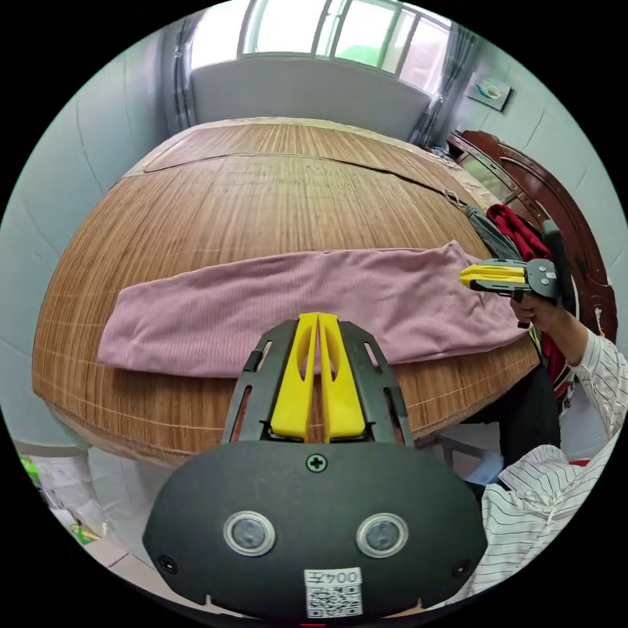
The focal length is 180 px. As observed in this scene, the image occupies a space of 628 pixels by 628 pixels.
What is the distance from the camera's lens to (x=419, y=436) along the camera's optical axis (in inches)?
8.37

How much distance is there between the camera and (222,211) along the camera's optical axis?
12.91 inches

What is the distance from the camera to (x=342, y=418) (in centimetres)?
6.5

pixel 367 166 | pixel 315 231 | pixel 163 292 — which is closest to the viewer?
pixel 163 292

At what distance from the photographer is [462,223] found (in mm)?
536

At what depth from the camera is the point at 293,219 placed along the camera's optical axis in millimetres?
344

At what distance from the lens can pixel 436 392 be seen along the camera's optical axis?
24.5cm

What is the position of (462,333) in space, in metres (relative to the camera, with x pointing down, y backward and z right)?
(0.025, -0.287, 0.280)

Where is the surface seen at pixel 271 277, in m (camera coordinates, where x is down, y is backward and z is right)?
(-0.061, -0.259, -0.064)

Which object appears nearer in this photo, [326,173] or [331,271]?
[331,271]

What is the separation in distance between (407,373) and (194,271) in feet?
1.17

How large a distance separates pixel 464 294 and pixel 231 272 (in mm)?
460

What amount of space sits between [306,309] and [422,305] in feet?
0.66

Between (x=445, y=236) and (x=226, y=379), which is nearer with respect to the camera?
(x=226, y=379)

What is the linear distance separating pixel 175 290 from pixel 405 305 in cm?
36.1

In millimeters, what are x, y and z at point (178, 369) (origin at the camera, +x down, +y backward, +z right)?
(63, -190, -172)

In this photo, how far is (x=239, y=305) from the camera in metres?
0.24

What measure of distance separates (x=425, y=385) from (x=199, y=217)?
0.53 meters

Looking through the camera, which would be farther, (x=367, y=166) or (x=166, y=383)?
(x=367, y=166)

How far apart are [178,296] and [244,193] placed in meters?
0.30

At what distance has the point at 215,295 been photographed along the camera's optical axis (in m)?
0.24

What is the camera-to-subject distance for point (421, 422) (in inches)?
8.76

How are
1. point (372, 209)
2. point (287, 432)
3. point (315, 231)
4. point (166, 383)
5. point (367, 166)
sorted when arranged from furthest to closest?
1. point (367, 166)
2. point (372, 209)
3. point (315, 231)
4. point (166, 383)
5. point (287, 432)
